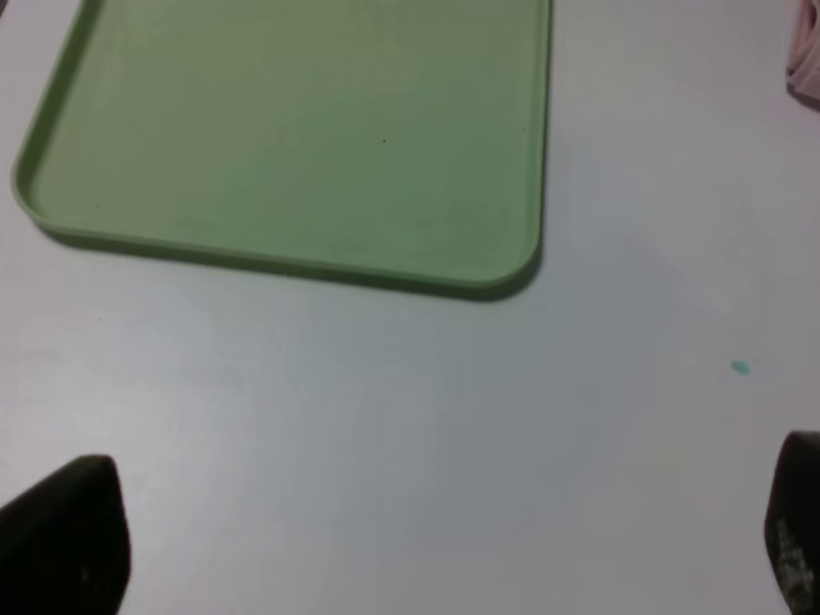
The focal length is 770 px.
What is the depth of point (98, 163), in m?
0.38
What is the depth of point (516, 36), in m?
0.43
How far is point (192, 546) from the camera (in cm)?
11.5
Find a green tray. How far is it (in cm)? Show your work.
Pixel: (356, 140)
Opposite edges: (23, 146), (542, 146)
Span in pixels = 542 - 23 = 519 px
Actual span ≈ 25.2 cm
Distance from the camera = focal length × actual span / span in pixels = 770 × 25.2 / 519 = 37.4 cm
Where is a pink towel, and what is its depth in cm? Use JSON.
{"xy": [798, 80], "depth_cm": 42.8}
